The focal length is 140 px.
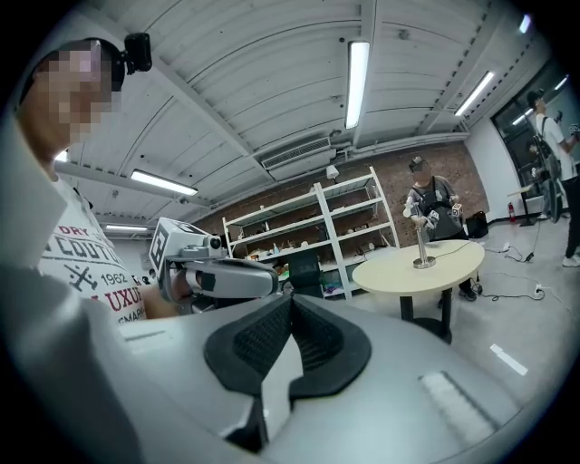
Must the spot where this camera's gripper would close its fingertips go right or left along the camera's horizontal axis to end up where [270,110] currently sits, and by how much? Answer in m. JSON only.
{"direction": "left", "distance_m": 0.296}

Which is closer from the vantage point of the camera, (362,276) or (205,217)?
(362,276)

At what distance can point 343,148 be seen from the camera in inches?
89.95

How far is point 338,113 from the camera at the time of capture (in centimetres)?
168.8

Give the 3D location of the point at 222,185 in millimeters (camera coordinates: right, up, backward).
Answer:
(-1651, 994, -2863)

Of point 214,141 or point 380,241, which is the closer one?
point 214,141

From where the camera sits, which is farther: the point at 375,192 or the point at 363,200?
the point at 363,200

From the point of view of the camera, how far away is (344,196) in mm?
2632

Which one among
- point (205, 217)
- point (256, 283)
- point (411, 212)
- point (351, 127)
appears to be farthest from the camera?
point (205, 217)

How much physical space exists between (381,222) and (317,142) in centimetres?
192.6

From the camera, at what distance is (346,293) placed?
1.938m

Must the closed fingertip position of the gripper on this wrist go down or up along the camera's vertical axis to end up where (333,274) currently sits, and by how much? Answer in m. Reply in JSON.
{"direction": "down", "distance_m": 0.811}

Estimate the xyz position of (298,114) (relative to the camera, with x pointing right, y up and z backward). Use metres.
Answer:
(0.067, 1.616, -1.603)

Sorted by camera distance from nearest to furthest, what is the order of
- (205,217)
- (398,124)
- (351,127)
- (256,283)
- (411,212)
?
(256,283)
(411,212)
(351,127)
(398,124)
(205,217)

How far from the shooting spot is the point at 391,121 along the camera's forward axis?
1896 mm

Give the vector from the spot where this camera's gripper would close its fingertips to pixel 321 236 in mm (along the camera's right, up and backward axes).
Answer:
(447, -73, -2048)

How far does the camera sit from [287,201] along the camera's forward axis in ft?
7.384

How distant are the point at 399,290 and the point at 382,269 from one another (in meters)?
0.407

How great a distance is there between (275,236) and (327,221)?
50.05 inches

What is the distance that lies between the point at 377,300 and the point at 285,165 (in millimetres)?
2703

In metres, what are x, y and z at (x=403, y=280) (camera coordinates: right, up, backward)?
(0.598, -0.285, -0.596)

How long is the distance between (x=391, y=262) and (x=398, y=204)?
2074 mm

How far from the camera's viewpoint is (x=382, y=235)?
2353 millimetres

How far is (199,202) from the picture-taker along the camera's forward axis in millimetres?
3008

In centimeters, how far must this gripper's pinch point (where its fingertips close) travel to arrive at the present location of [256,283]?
3.2

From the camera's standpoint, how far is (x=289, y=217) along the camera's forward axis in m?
2.868

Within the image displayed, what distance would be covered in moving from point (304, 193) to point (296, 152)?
889 mm
